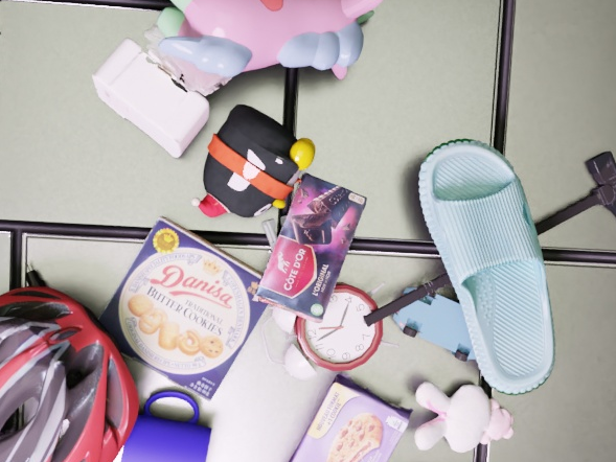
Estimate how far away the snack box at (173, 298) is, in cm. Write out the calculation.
Edge pixels: (125, 275), (244, 343)
Real span ≈ 14.4 cm
Apparent span = √((244 − 125)² + (343 − 275)²) = 137 px
Focal length ≈ 960 px
Distance = focal length × real span ÷ apparent span = 960 × 14.4 ÷ 137 = 100.9 cm
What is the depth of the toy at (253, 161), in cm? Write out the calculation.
Edge pixels: (267, 115), (209, 217)
Real span ≈ 11.9 cm
Apparent span = √((267 − 209)² + (217 − 115)²) = 117 px
Distance = focal length × real span ÷ apparent span = 960 × 11.9 ÷ 117 = 97.6 cm
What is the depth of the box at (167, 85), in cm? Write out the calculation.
Edge pixels: (111, 54), (205, 124)
Real span ≈ 11.6 cm
Apparent span = √((205 − 111)² + (124 − 54)²) = 117 px
Distance = focal length × real span ÷ apparent span = 960 × 11.6 ÷ 117 = 95.2 cm
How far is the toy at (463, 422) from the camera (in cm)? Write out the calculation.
Edge pixels: (415, 430), (513, 430)
Real span ≈ 10.7 cm
Apparent span = 513 − 415 = 98 px
Distance = focal length × real span ÷ apparent span = 960 × 10.7 ÷ 98 = 104.8 cm
